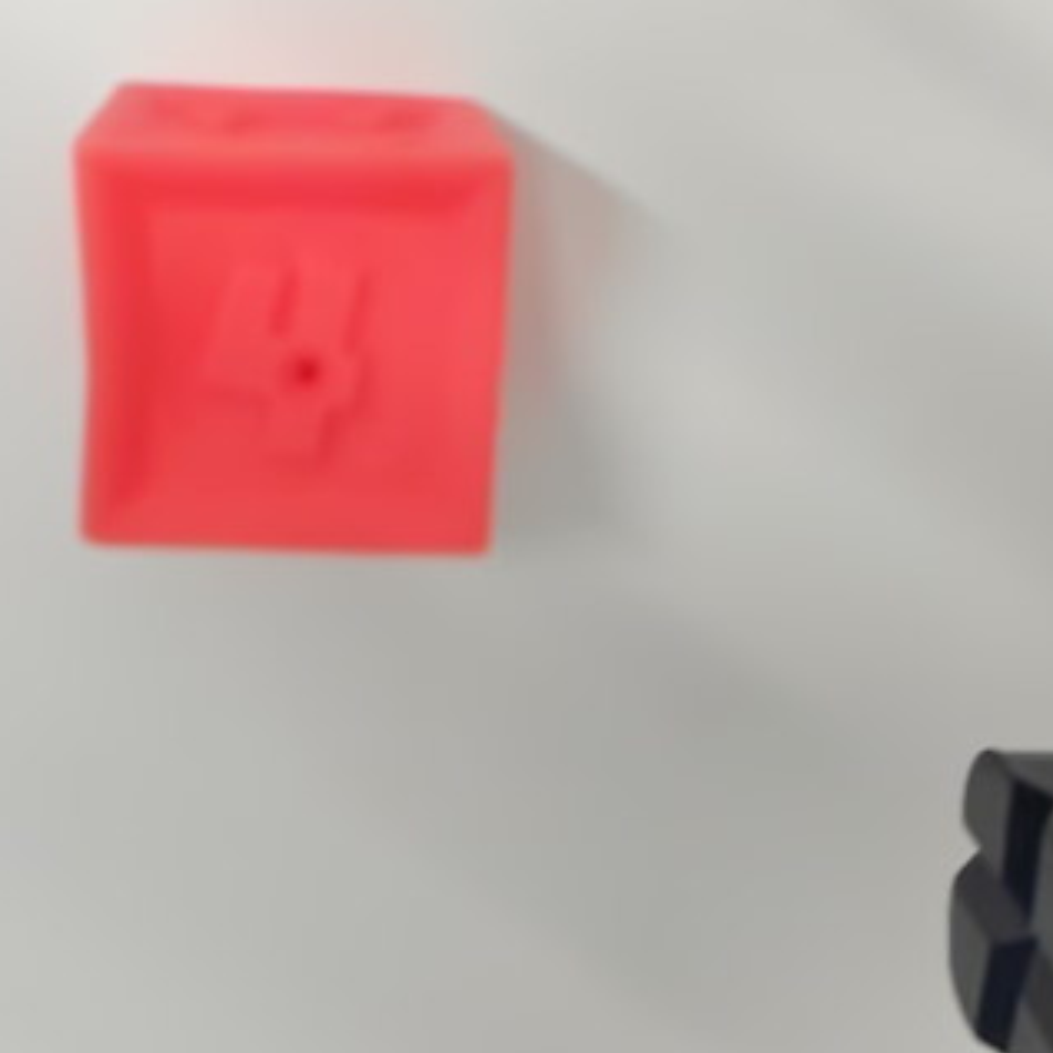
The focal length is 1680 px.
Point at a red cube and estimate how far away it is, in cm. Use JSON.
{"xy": [290, 247], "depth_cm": 20.8}
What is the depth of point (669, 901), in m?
0.285
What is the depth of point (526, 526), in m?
0.265
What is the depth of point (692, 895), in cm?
28.5
